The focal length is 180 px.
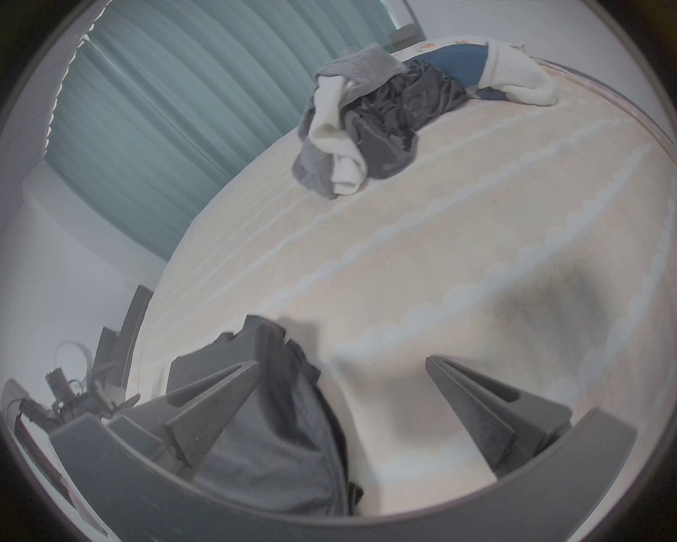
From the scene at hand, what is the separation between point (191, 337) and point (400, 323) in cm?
33.7

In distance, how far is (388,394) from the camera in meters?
0.092

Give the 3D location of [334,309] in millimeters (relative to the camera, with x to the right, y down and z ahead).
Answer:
(-3, 29, 141)

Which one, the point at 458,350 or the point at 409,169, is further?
the point at 409,169

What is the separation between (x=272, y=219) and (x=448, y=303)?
0.902 ft

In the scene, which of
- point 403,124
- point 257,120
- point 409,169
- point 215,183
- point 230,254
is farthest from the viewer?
point 215,183

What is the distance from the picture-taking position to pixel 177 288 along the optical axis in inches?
18.14

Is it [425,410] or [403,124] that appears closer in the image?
[425,410]

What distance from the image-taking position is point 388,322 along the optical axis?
0.115m

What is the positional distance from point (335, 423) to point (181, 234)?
2.419 m

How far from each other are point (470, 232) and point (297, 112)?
1485mm

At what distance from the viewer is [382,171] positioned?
0.186 metres

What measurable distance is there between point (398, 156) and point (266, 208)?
0.846 ft

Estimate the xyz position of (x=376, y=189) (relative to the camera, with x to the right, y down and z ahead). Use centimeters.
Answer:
(4.2, -8.9, 18.8)

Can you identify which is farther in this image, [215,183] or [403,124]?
[215,183]

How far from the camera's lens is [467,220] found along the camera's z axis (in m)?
0.118

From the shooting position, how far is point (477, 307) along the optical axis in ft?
0.294

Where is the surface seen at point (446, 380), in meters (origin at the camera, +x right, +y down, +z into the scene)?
(0.048, 0.048, 0.066)

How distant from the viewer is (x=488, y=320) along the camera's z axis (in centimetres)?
8.3

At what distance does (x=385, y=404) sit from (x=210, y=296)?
316mm

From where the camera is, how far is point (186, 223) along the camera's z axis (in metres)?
1.570

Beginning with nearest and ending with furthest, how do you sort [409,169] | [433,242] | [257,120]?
[433,242], [409,169], [257,120]

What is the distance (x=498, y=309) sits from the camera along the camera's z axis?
0.082 m
